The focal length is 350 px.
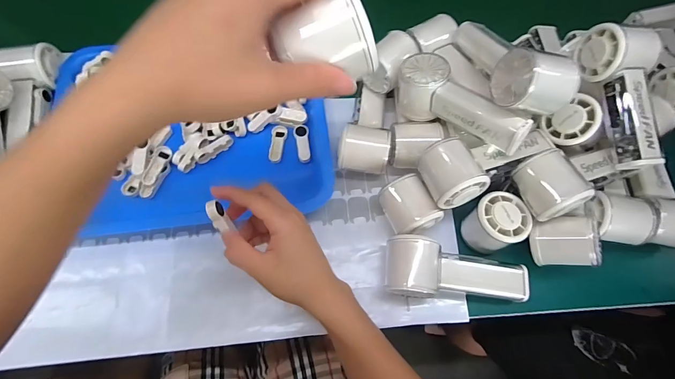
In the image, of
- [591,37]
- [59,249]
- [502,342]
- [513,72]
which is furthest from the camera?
[502,342]

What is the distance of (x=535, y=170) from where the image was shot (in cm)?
36.0

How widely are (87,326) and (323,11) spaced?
0.390m

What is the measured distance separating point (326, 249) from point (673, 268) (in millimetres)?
426

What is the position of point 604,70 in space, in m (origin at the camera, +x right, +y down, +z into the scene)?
(0.280, -0.125, 0.362)

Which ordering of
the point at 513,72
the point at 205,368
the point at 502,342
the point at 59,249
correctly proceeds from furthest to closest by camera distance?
the point at 502,342 → the point at 205,368 → the point at 513,72 → the point at 59,249

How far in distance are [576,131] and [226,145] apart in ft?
1.330

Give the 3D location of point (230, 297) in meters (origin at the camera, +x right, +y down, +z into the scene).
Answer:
(-0.124, 0.126, 0.399)

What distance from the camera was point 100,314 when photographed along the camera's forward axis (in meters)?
0.368

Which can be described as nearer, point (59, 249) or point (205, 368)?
point (59, 249)

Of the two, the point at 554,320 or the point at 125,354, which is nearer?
the point at 125,354

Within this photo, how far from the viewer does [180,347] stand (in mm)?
366

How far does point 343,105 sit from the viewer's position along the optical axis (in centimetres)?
44.7

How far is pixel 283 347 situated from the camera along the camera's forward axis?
55.0 centimetres

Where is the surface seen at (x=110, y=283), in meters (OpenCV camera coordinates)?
(-0.251, 0.104, 0.380)

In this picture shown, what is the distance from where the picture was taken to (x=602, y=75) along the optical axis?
1.197ft

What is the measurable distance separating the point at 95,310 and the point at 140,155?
180mm

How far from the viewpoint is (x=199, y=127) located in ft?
1.437

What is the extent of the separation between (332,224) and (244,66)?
0.867 ft

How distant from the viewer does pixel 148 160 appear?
42.1 cm

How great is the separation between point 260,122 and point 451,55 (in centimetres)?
25.4

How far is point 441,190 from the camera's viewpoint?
1.156 feet

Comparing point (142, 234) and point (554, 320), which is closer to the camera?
point (142, 234)
